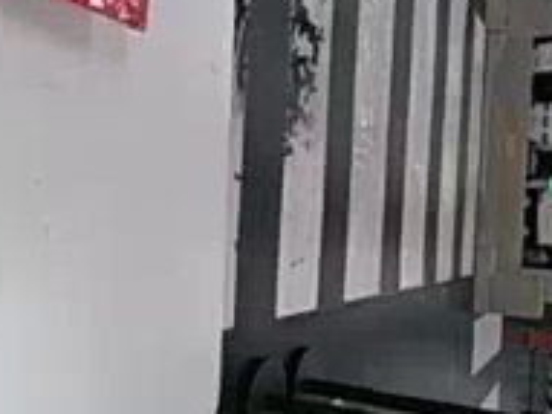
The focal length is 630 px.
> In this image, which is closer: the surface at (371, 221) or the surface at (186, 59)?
the surface at (186, 59)
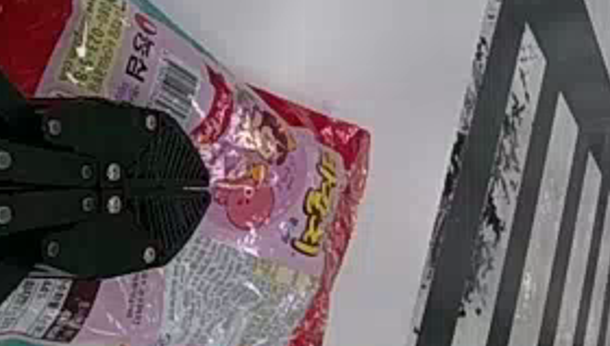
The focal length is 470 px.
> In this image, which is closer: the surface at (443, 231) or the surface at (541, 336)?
the surface at (443, 231)
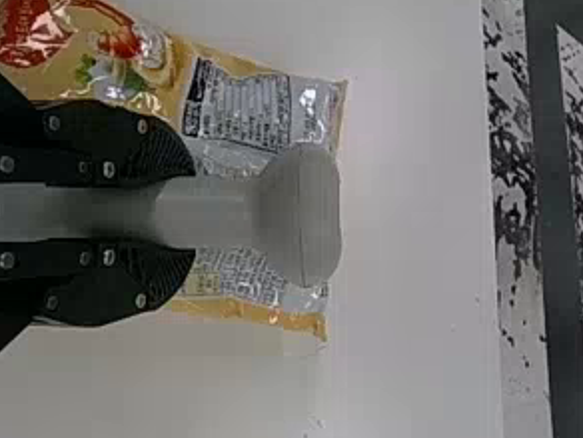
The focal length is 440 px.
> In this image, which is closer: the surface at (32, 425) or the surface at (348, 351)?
the surface at (32, 425)
